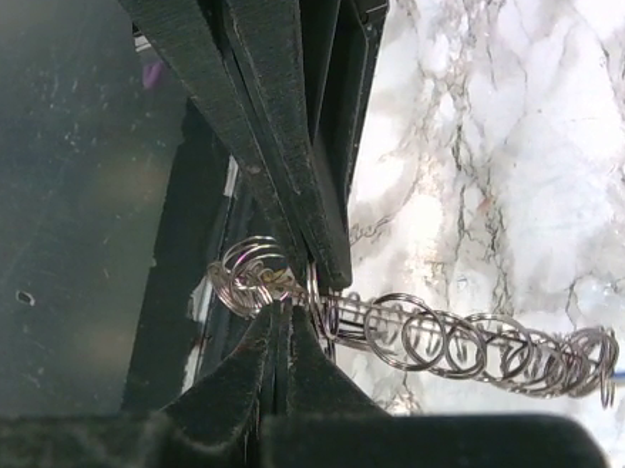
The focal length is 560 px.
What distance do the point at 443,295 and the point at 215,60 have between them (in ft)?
0.857

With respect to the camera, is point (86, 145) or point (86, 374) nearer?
point (86, 374)

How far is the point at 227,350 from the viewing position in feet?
1.324

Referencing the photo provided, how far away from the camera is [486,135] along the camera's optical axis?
0.355 meters

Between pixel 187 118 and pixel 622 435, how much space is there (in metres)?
0.372

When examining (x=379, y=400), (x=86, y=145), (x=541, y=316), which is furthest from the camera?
(x=86, y=145)

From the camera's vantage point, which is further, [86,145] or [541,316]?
[86,145]

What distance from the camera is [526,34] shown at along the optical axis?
1.168 ft

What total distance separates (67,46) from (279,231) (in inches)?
19.31

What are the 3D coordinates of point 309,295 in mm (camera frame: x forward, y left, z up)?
(145, 1, -16)

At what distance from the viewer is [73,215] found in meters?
0.491

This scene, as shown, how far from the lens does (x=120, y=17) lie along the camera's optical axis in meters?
0.510

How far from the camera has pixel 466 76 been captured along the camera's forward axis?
1.205ft

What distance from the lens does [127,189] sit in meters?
0.469

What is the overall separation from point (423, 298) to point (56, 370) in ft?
1.042

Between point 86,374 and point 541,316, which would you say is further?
point 86,374

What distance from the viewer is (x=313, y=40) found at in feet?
0.471

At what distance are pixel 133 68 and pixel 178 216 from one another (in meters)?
0.151

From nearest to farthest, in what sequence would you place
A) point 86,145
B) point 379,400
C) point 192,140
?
point 379,400, point 192,140, point 86,145

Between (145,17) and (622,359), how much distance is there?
0.299m

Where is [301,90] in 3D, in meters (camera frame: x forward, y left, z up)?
(0.123, 0.003, 0.031)

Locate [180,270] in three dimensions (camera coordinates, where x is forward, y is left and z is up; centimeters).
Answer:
(43.2, 10.3, -2.9)

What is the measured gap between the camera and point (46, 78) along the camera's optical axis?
21.20 inches
